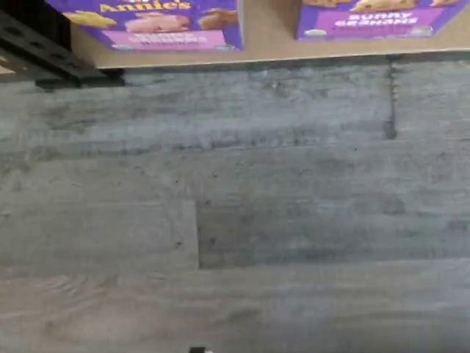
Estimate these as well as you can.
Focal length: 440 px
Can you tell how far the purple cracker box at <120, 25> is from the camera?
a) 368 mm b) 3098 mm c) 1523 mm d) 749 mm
a
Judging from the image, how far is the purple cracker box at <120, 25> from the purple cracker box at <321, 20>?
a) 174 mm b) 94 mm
a
